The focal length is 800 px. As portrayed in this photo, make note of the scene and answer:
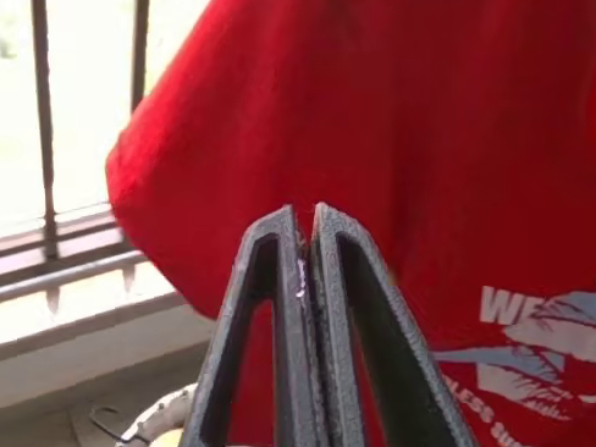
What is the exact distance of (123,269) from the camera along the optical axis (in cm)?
132.3

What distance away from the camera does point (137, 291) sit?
132.1 cm

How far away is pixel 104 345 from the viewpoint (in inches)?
54.46

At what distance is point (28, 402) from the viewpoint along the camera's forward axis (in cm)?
140.9

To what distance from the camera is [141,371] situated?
4.931 feet

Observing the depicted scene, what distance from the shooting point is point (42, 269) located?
1264 millimetres

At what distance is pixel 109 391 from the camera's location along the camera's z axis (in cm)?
145.9
